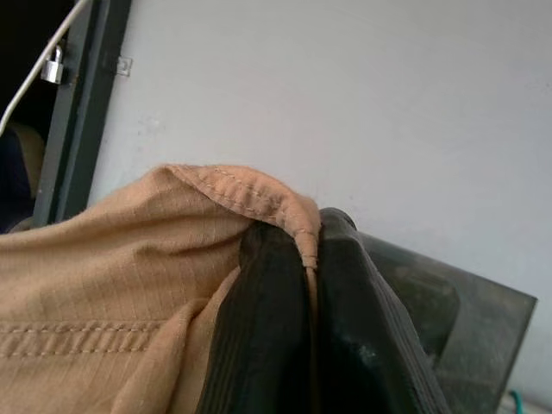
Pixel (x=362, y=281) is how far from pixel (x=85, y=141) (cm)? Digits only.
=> 78.3
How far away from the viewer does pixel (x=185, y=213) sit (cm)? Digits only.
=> 9.5
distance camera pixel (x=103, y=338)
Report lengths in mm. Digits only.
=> 90
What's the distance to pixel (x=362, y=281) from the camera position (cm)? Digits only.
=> 6.3
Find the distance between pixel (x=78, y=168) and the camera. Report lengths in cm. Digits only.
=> 74.5
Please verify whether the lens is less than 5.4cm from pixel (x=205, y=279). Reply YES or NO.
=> NO
